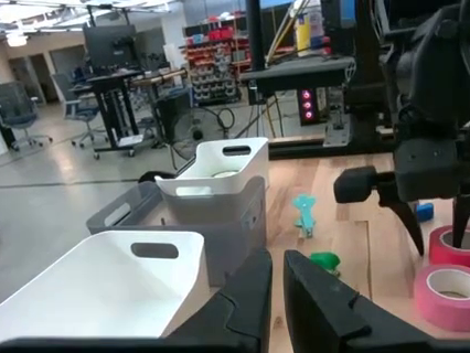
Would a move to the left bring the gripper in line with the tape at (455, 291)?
no
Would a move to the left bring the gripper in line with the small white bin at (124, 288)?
yes
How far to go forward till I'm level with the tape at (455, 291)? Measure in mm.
183
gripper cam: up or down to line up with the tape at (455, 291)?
down
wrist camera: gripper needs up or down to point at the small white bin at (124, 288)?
down
